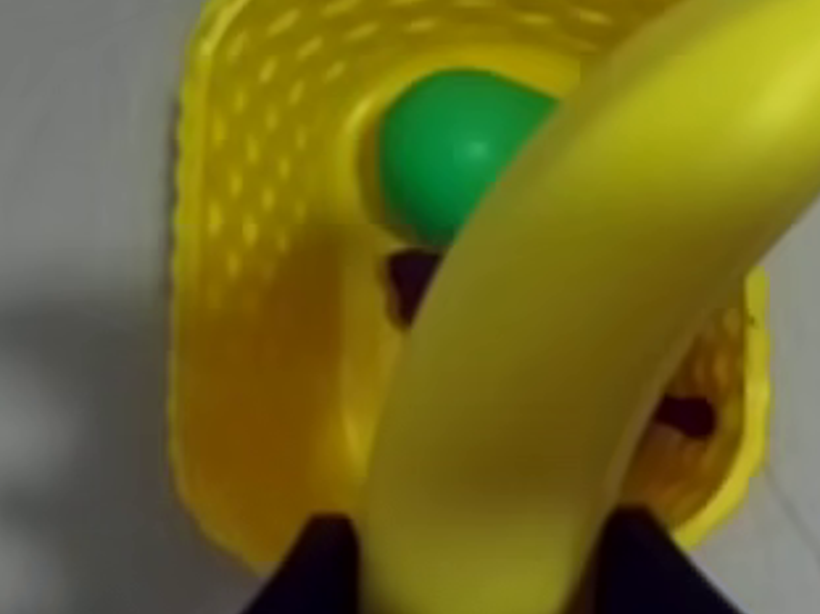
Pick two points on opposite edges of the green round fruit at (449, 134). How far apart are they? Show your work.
True size ≈ 7.0 cm
Edge pixels: (385, 218), (496, 74)
Size in the image = √((496 − 385)² + (218 − 74)²) = 182 px
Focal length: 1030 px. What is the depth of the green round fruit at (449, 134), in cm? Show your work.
Depth = focal length × true size ÷ size in the image = 1030 × 7.0 ÷ 182 = 39.6 cm
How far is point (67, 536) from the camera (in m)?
0.43
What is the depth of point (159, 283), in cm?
44.5
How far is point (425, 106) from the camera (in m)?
0.38
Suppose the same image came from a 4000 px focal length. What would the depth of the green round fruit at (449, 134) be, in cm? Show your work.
Depth = focal length × true size ÷ size in the image = 4000 × 7.0 ÷ 182 = 153.8 cm
